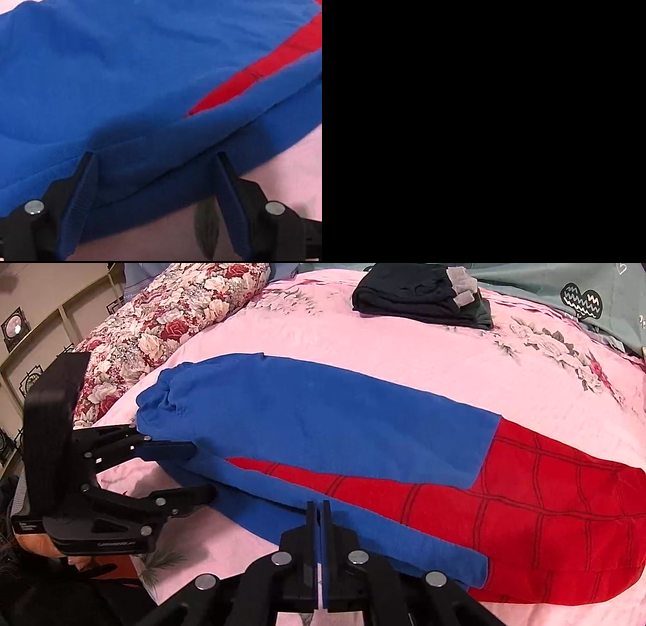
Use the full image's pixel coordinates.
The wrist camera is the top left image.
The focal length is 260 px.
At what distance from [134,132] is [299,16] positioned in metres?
0.176

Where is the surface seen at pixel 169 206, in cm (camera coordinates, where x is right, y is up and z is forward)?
(0.4, -3.6, 12.2)

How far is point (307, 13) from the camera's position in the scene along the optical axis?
0.630 feet

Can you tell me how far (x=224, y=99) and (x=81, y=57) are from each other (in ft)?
0.299

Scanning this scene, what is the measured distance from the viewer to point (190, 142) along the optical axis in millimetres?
128

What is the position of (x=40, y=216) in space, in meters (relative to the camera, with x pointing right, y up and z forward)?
(-0.037, -0.028, 0.073)

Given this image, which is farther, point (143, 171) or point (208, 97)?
point (208, 97)

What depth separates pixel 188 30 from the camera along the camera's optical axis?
0.575 ft

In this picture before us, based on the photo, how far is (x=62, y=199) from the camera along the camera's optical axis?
0.272ft

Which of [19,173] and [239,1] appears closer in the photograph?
[19,173]

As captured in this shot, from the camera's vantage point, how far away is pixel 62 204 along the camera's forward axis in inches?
3.19

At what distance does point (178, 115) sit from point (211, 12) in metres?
0.101

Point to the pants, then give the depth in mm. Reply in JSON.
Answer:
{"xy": [89, 75], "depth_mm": 151}

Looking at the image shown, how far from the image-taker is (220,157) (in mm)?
115

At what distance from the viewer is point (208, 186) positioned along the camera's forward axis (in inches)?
4.97

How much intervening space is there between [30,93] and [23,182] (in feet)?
0.181

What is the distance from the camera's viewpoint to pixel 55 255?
66mm
